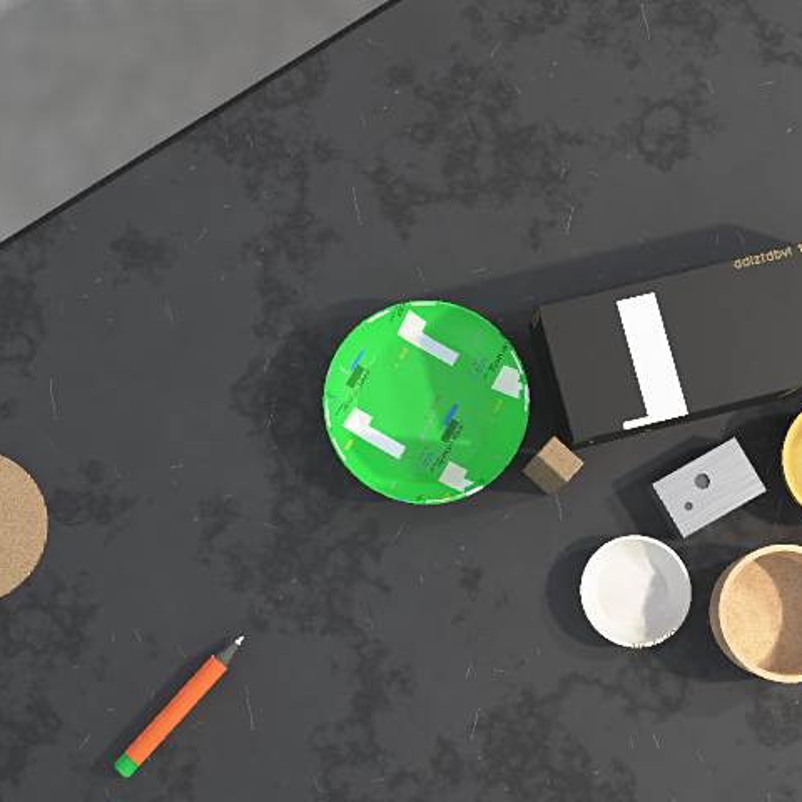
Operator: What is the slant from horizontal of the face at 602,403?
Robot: 0°.
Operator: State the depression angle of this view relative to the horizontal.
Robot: 81°.
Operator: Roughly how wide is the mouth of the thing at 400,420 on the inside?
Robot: 12.6 cm.
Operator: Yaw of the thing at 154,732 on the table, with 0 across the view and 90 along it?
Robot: 48°.
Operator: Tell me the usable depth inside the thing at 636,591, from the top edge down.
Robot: 1.3 cm.
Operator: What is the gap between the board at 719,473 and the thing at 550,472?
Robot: 5.2 cm.
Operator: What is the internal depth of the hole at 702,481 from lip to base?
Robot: 0.8 cm.
